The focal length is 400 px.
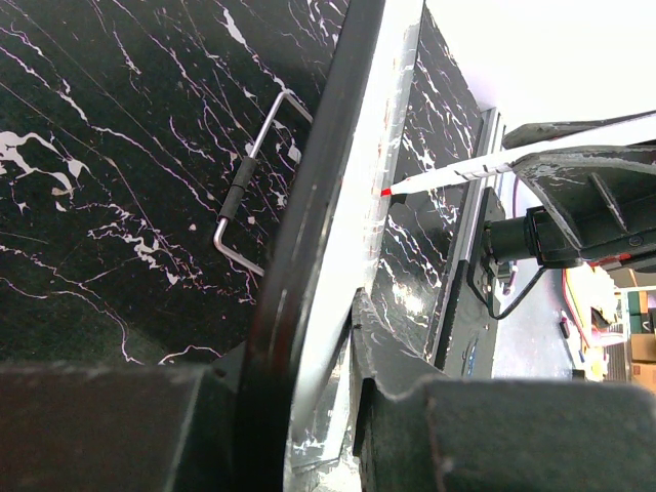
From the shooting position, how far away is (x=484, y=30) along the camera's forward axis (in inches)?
26.15

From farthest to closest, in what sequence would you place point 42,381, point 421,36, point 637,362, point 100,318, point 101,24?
point 637,362 > point 421,36 > point 101,24 > point 100,318 > point 42,381

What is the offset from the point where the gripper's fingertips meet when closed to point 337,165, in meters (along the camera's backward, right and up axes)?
(0.070, 0.004, 0.036)

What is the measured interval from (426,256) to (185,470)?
464 mm

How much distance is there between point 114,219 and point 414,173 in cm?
35.6

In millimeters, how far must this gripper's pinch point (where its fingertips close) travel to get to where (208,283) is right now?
140

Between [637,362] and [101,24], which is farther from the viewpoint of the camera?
[637,362]

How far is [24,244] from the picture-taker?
7.67 inches

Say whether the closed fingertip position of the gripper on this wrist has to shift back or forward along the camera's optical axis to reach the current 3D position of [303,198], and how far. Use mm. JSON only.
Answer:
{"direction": "back", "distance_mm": 72}

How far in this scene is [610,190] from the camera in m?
0.20

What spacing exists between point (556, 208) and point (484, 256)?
0.39m

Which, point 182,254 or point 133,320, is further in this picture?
point 182,254

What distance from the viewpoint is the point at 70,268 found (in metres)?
0.21

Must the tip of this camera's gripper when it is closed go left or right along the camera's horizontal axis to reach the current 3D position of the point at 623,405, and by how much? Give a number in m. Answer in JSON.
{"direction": "right", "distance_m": 0.026}

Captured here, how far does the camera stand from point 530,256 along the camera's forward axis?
56.5 centimetres

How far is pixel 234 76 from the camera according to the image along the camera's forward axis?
0.31 m

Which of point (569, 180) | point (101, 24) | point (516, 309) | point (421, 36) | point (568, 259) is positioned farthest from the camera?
point (516, 309)

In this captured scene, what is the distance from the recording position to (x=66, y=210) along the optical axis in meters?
0.21

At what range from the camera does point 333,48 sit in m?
0.41

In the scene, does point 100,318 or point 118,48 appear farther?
point 118,48

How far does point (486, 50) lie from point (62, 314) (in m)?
0.74

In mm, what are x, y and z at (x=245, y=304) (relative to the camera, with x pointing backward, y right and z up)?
(-284, -60, -39)

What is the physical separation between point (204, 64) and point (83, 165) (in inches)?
4.77

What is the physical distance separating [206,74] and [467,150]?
1.509ft

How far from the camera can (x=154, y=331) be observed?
234 millimetres

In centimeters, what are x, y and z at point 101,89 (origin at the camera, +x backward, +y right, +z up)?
(-23.3, -13.4, 9.4)

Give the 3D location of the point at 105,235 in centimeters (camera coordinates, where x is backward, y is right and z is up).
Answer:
(-22.2, -12.6, 0.8)
